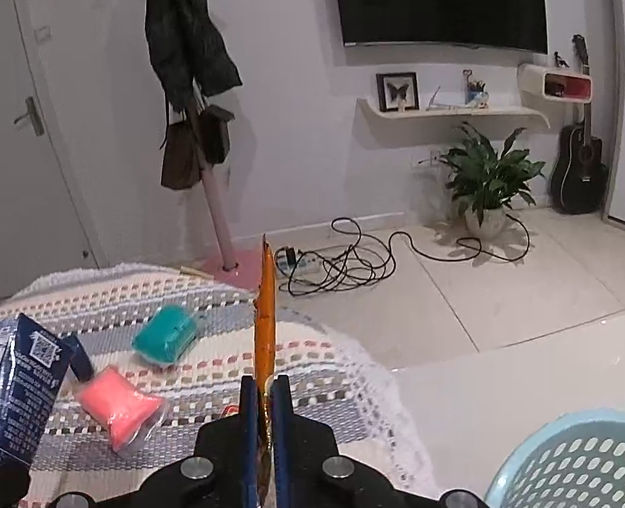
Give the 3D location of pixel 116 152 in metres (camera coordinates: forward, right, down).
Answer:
(1.611, -0.871, -0.485)

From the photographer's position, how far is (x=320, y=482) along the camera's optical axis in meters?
0.075

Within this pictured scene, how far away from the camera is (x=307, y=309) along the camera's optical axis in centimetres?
150.7

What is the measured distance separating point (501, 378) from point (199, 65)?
3.895ft

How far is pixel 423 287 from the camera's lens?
155.6 centimetres

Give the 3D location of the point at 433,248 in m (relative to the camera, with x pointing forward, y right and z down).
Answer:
(1.793, 0.566, -0.032)

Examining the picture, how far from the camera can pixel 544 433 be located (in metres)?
0.291

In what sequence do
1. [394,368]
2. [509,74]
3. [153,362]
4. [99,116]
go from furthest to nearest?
[509,74] → [99,116] → [394,368] → [153,362]

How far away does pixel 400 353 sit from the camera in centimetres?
126.9

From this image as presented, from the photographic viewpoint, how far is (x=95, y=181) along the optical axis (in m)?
1.659

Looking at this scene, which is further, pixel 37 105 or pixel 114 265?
pixel 114 265

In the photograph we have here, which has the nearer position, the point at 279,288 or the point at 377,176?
the point at 279,288

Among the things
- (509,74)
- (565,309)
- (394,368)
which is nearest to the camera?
(394,368)

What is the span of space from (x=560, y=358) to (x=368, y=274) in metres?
1.039

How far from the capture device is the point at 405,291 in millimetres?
1540

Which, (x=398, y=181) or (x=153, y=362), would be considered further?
(x=398, y=181)

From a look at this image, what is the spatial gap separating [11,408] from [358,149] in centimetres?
179.0

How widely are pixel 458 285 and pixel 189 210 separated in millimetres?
1247

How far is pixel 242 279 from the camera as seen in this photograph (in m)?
1.665

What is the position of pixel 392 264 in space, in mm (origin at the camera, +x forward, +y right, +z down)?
(1710, 350, 41)

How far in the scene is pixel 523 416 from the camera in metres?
0.571

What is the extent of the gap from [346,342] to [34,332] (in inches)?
10.18

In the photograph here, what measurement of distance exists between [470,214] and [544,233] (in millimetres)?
487
